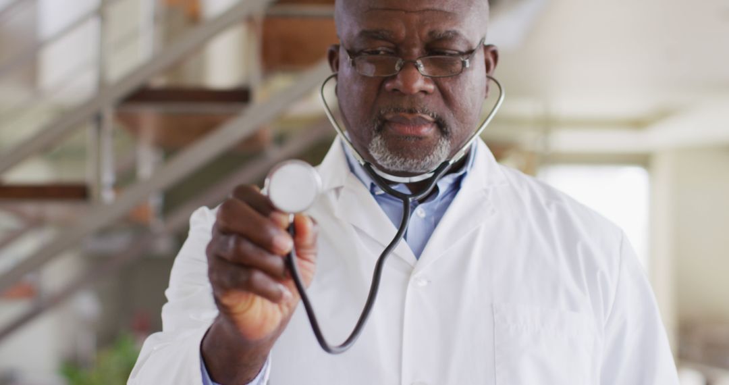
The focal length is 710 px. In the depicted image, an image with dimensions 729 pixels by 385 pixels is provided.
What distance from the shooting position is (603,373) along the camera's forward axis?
3.54ft

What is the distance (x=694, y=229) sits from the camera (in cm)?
809

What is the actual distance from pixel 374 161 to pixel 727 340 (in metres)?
7.51

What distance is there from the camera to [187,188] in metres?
7.07

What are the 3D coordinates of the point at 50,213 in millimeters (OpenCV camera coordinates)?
(-1142, 77, 2600)

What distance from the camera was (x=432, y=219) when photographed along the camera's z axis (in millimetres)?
1116

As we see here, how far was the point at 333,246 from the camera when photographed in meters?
1.07

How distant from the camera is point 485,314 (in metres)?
1.01

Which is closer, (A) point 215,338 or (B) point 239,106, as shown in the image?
(A) point 215,338

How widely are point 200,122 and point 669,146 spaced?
21.3 feet

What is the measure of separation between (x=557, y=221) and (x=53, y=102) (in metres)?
4.64

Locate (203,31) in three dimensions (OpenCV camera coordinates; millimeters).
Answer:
(-429, -429, 1901)

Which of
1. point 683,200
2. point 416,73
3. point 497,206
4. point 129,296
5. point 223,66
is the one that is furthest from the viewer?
point 683,200

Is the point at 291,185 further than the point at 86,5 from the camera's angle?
No

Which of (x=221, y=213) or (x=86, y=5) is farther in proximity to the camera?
(x=86, y=5)

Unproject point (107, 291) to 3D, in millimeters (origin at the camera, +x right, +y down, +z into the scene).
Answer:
(-2328, 896, 6469)

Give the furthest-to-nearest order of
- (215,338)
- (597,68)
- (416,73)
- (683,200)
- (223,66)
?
(683,200), (597,68), (223,66), (416,73), (215,338)

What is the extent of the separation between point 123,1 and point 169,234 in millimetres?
1255

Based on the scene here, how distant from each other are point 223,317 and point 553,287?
560mm

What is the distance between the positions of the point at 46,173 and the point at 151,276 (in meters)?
1.63

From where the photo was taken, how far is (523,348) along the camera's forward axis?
992 millimetres

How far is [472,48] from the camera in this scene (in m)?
1.01

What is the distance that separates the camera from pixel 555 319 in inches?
39.8
